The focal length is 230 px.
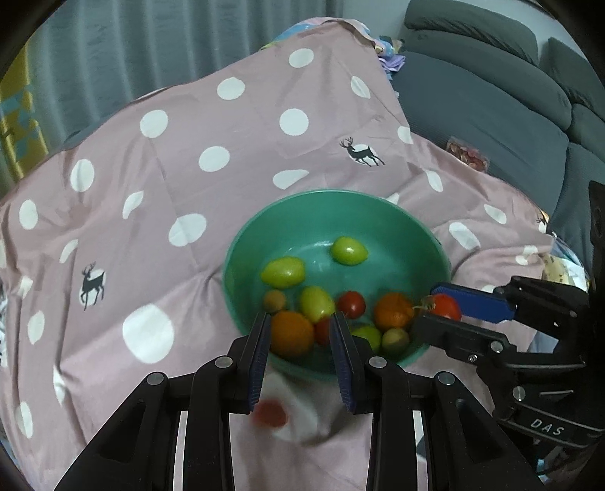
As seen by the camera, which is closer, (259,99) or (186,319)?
(186,319)

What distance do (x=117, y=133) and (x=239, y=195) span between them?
13.46 inches

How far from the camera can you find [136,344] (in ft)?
0.680

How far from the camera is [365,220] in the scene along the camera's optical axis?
271 mm

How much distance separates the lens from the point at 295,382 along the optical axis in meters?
0.177

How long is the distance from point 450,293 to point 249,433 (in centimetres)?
20.1

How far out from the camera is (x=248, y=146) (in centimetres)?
46.3

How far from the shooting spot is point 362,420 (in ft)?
0.466

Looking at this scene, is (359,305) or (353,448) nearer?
(353,448)

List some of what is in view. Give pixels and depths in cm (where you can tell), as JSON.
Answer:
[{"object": "pink cloth", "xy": [189, 189], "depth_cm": 39.7}, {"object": "grey sofa", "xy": [492, 94]}, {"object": "blurred red tomato", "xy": [270, 414], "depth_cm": 16.7}, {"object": "green bowl", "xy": [401, 223], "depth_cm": 24.1}, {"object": "orange", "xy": [292, 332], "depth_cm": 19.3}]

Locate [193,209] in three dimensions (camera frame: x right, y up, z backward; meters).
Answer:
(-0.184, 0.084, -0.365)

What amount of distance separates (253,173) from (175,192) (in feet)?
0.517

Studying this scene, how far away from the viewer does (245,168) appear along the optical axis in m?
0.433

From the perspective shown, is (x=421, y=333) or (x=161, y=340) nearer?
(x=421, y=333)

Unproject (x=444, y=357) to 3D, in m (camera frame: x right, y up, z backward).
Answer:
(0.154, -0.106, -0.198)

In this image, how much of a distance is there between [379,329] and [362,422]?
9.6 cm

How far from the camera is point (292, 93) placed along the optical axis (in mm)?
455

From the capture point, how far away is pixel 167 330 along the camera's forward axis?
8.94 inches
